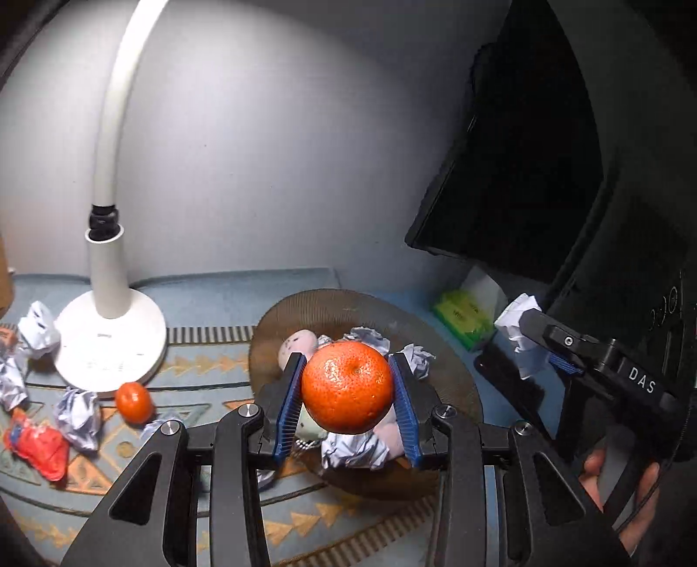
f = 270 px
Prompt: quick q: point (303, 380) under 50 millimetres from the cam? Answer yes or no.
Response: No

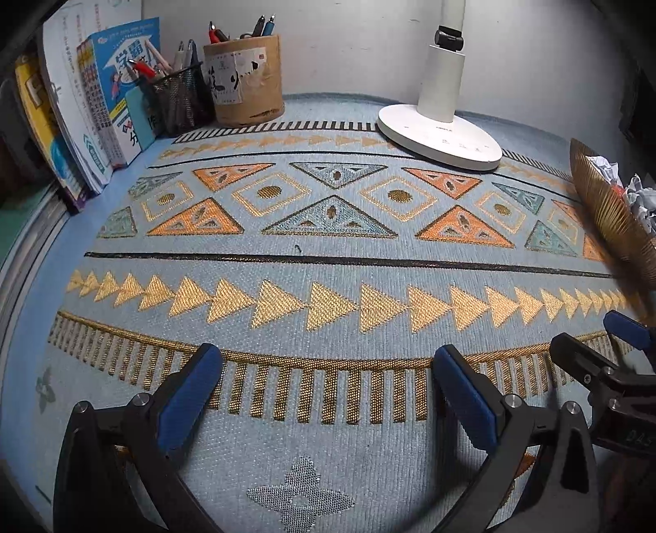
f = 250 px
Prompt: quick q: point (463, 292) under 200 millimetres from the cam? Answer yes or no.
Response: Yes

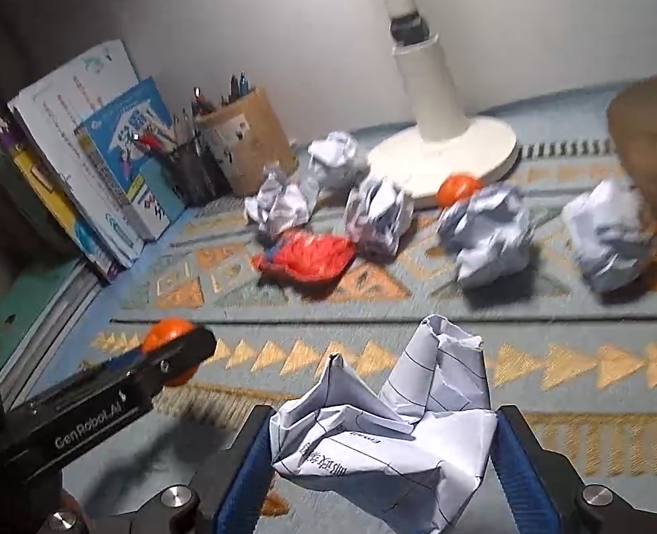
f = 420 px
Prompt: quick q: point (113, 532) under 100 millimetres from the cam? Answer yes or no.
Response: Yes

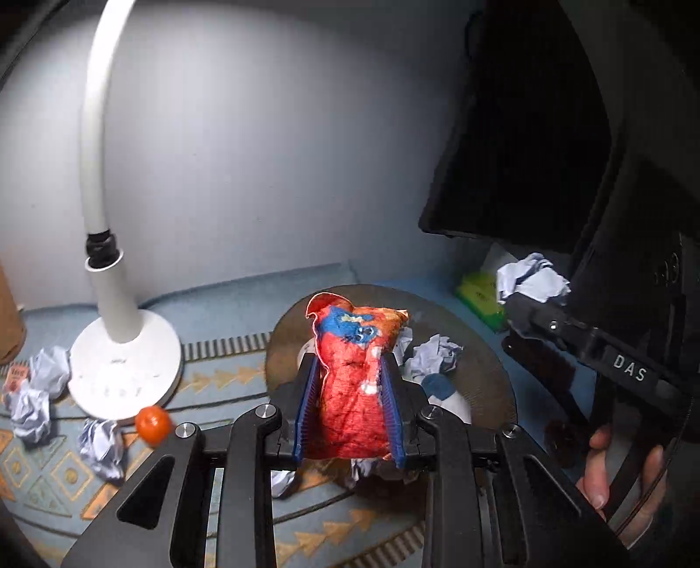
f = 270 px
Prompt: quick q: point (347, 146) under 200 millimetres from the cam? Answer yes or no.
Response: No

